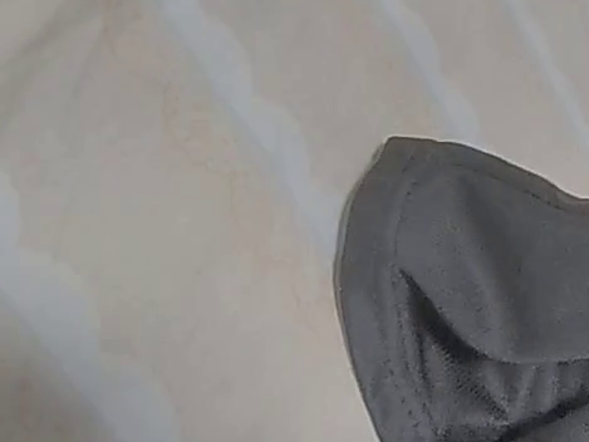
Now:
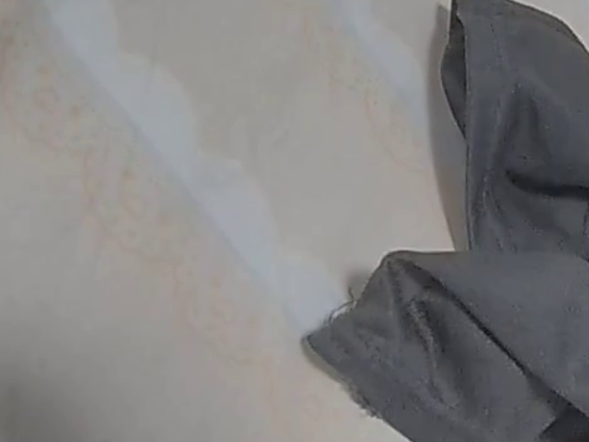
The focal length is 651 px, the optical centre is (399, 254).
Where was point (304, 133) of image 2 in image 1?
[217, 322]
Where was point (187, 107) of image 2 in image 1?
[89, 307]
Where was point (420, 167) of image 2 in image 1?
[345, 343]
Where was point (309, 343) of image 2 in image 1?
out of view
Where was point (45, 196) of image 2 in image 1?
out of view
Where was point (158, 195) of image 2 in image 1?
[53, 408]
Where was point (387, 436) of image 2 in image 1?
out of view
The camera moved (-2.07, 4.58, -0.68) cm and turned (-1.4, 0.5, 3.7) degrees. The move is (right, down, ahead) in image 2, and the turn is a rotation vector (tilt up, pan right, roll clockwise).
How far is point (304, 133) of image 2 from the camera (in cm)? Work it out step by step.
Same point in image 1: (217, 322)
Lens distortion: small
Without the rotation = (217, 322) rotated by (1.4, -0.5, -3.7) degrees = (216, 318)
Shift in y = 318 - 133 = 185 px
Pixels from centre = 318 - 254 = 64 px
Depth = (focal length * move down - pixels from centre * move ahead) / shift = (651 * 4.58 - 64 * (-0.68)) / 185 = (2981.58 - (-43.52)) / 185 = 3025.1 / 185 = 16.4 cm
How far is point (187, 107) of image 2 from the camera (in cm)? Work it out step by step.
Same point in image 1: (89, 307)
Lens distortion: too large to triangulate
Estimated depth: about 14.1 cm
